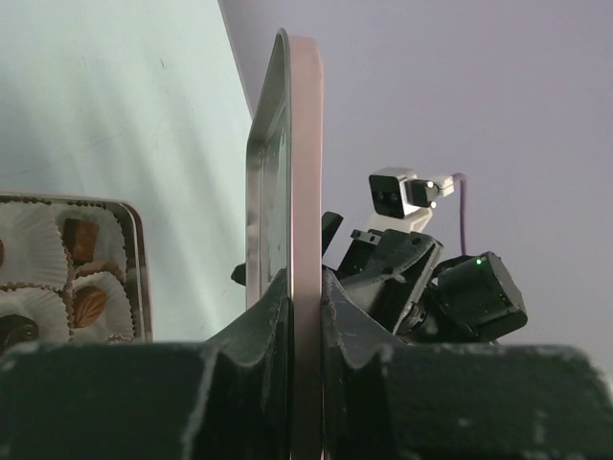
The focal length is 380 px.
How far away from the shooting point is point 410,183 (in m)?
0.326

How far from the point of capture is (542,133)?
22.52 inches

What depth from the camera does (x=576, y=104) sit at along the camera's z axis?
54.5 cm

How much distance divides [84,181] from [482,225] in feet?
1.980

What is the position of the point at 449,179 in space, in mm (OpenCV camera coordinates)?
(127, -49, 340)

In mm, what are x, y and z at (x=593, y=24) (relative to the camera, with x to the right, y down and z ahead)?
(383, -281, 502)

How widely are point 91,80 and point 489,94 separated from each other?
536 millimetres

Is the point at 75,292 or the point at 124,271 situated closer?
the point at 75,292

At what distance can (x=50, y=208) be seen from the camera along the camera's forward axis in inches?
10.95

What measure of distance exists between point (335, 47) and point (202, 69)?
0.740 feet

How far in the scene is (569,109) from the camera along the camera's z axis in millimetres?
550

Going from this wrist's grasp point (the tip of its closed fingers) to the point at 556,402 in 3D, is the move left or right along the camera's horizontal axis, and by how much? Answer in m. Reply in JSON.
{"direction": "right", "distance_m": 0.023}

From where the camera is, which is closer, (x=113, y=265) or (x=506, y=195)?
(x=113, y=265)

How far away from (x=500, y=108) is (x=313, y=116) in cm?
57.0

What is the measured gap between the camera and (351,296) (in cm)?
25.7

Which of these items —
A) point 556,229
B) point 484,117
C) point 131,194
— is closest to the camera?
point 131,194

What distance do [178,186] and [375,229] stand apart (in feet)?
0.785

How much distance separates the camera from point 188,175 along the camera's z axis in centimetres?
45.7

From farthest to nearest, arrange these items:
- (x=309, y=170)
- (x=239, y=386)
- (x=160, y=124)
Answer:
1. (x=160, y=124)
2. (x=309, y=170)
3. (x=239, y=386)

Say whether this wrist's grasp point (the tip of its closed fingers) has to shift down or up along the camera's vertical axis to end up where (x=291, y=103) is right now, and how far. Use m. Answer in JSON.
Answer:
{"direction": "up", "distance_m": 0.056}

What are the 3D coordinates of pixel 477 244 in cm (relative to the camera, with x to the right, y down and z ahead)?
(30.4, 2.1, 67.5)

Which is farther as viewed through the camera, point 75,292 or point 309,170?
point 75,292

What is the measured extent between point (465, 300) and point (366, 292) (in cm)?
12.1

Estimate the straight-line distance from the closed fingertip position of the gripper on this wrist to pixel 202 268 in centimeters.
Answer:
34.4

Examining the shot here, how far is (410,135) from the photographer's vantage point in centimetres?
62.8

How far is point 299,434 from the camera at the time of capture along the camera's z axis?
0.339 ft

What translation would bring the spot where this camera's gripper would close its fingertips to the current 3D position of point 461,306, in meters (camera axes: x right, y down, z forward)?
(0.137, 0.048, 0.183)
